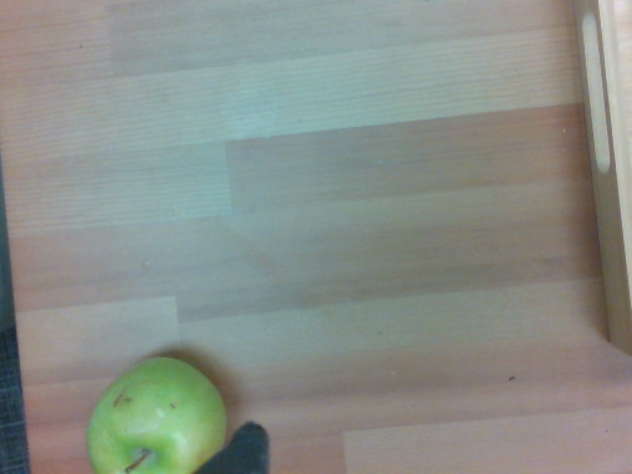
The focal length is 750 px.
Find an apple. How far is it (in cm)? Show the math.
Pixel: (157, 421)
Edge pixels: (92, 415), (225, 415)
Size in pixels = 225 - 92 = 133 px
Actual size: about 6.9 cm
Distance = focal length * actual size / size in pixels = 750 * 6.9 / 133 = 38.9 cm
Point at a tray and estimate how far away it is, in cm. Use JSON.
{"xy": [597, 113], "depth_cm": 42.0}
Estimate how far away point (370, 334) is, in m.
0.433
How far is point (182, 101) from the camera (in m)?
0.441
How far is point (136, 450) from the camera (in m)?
0.381
